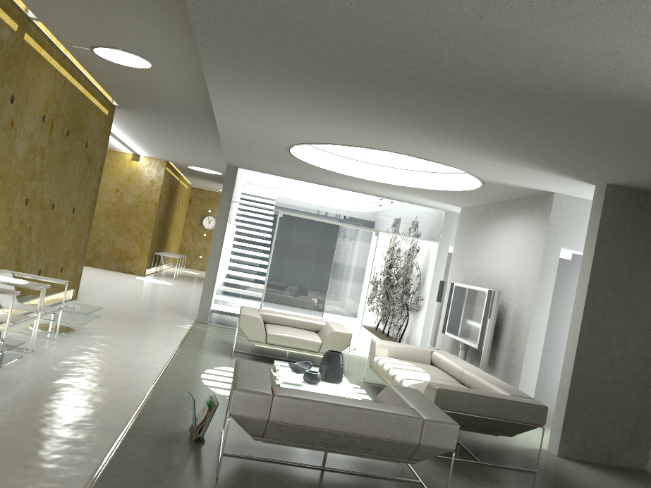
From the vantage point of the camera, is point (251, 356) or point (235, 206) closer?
point (251, 356)

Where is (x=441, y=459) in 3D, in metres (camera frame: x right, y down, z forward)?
(0.96, 1.79, 5.21)

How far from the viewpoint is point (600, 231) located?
611cm

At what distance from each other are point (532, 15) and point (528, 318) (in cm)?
499

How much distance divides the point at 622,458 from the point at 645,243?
2.13 meters

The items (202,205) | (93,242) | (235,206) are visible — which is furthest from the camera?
(202,205)

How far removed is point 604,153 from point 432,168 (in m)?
3.82

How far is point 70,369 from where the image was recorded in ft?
19.0

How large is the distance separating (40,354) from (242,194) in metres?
5.06

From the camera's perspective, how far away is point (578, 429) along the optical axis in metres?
6.09

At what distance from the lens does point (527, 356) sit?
7.12 meters

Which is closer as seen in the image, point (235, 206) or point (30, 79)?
point (30, 79)

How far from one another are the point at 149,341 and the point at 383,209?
4.79 m

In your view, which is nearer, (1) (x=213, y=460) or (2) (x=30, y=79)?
(1) (x=213, y=460)

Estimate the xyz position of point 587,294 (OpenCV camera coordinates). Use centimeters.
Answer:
(255, 49, 610)

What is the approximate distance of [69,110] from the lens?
324 inches

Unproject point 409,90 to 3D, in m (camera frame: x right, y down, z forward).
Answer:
(0.58, -1.05, 4.29)

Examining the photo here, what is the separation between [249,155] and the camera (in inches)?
353

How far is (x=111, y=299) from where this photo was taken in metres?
11.3

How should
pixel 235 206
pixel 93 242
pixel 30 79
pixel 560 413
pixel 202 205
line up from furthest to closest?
pixel 202 205 > pixel 93 242 > pixel 235 206 > pixel 30 79 > pixel 560 413

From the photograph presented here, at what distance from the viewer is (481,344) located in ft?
25.6

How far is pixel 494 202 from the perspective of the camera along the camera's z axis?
350 inches

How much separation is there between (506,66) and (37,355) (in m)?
5.07
